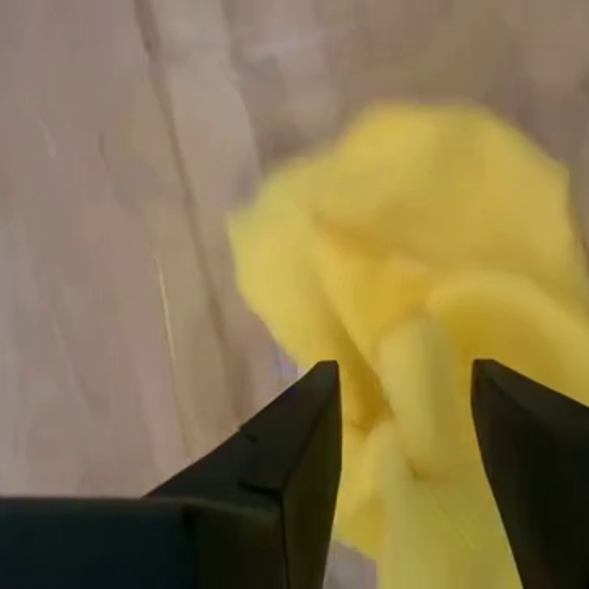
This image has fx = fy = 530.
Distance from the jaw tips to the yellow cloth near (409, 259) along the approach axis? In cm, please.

around 11 centimeters

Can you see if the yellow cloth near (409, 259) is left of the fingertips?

no

